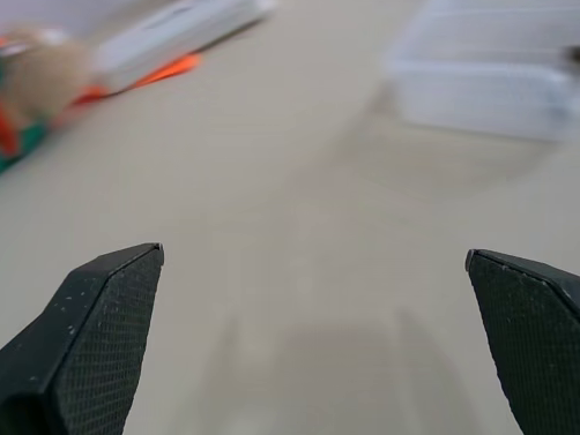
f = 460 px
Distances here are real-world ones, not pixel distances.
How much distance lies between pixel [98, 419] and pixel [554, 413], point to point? ~7.1 cm
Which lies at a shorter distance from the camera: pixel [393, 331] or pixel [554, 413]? pixel [554, 413]
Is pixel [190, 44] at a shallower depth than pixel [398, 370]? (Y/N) N
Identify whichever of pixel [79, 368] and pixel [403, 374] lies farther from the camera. pixel [403, 374]
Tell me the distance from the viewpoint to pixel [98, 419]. ~6.6 cm
